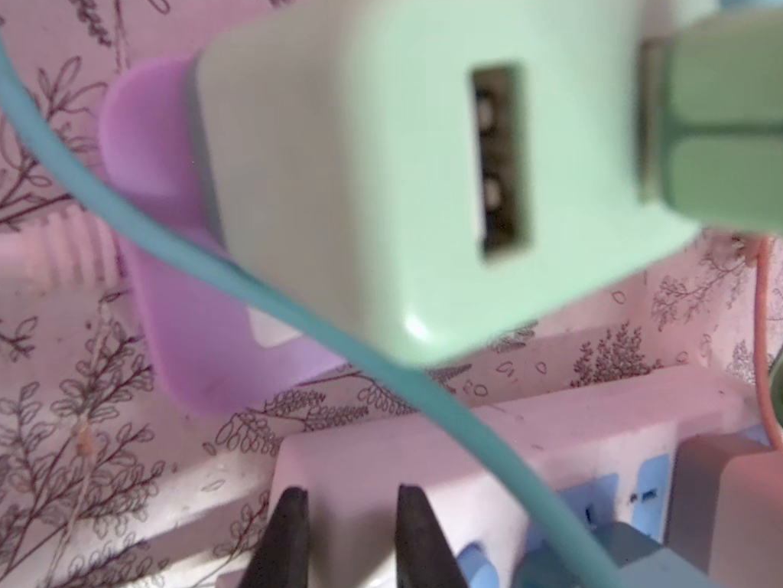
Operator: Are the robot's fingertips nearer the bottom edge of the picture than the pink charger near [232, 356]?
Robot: Yes.
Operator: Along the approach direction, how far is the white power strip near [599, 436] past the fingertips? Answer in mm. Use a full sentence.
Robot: The axial distance from the jaws to the white power strip near [599, 436] is 31 mm.
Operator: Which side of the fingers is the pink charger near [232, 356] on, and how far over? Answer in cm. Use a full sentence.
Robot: In the left-right direction, the pink charger near [232, 356] is displaced from the claw by 1.7 cm to the left.
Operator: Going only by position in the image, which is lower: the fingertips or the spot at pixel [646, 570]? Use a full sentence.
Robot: The spot at pixel [646, 570] is lower in the image.
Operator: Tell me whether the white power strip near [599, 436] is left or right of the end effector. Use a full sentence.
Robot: To line up with the white power strip near [599, 436], the gripper must shift right.
